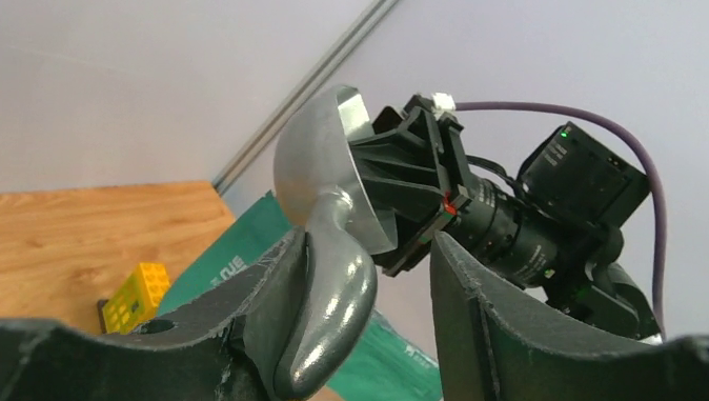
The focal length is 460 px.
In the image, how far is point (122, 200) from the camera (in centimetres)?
77.1

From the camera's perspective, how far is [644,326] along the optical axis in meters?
0.32

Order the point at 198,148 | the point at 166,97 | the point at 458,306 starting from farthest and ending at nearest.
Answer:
the point at 198,148 > the point at 166,97 > the point at 458,306

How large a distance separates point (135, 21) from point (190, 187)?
0.44 m

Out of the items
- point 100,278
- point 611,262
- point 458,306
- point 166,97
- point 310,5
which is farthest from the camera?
point 310,5

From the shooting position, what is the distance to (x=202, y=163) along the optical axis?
0.92m

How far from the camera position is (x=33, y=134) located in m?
0.58

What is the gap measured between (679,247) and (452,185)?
1.960 ft

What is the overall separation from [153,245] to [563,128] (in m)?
0.66

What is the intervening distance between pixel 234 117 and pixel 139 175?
19.4cm

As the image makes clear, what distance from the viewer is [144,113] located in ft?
2.24

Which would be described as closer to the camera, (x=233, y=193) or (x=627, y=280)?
(x=627, y=280)

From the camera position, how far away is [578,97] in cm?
71.3

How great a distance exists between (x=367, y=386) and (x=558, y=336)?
0.30m

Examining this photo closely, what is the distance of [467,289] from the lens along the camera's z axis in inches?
3.78

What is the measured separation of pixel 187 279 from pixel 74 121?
1.262 ft

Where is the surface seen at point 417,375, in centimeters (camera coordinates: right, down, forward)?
(4.7, 13.2, 34.4)

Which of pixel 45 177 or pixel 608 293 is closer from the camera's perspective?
pixel 608 293

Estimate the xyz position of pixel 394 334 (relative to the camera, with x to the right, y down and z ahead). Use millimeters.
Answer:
(30, 98, 338)

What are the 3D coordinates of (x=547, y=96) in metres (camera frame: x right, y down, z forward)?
(0.321, -0.173, 0.736)

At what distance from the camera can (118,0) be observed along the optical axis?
500 millimetres

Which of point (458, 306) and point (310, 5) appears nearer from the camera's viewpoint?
point (458, 306)

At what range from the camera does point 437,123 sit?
30.9 cm
